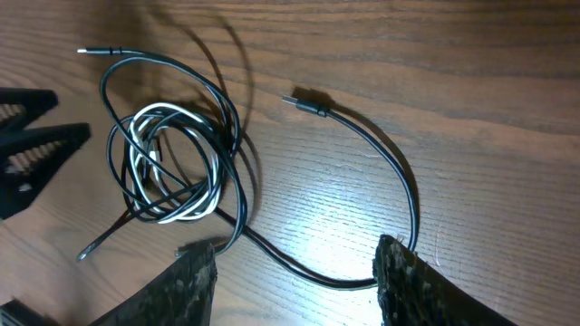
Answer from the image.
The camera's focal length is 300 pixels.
The surface at 198,272 sits eight centimetres from the camera.
The surface at 565,208 sits seventeen centimetres from the camera.
The surface at 120,45 sits thirty centimetres from the camera.
